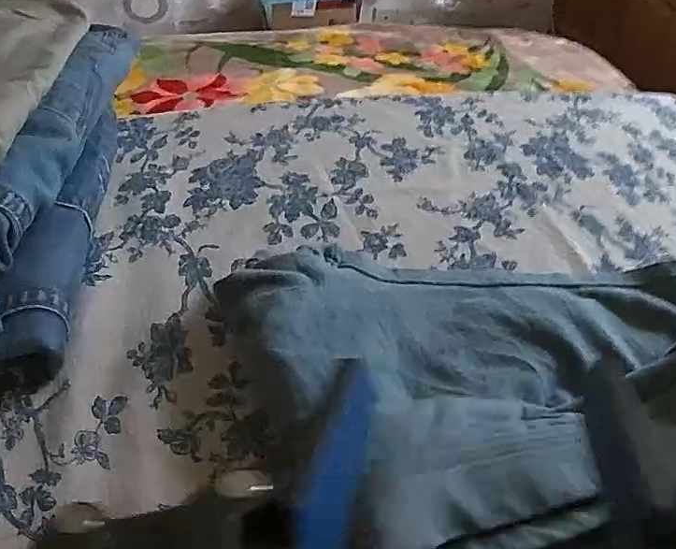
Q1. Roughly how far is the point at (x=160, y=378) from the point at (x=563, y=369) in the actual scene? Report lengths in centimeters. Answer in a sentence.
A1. distance from the point at (x=160, y=378) to the point at (x=563, y=369) is roughly 16.6 centimeters

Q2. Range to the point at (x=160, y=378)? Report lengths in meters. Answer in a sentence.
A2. The estimated depth of the point at (x=160, y=378) from the camera is 0.233 meters.

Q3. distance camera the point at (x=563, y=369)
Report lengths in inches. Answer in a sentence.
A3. The point at (x=563, y=369) lies at roughly 8.7 inches from the camera.

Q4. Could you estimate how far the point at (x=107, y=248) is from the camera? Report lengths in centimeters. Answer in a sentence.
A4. The point at (x=107, y=248) appears at a camera distance of 29.6 centimeters.

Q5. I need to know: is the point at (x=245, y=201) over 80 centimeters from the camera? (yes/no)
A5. No

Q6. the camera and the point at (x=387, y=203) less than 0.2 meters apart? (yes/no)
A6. No

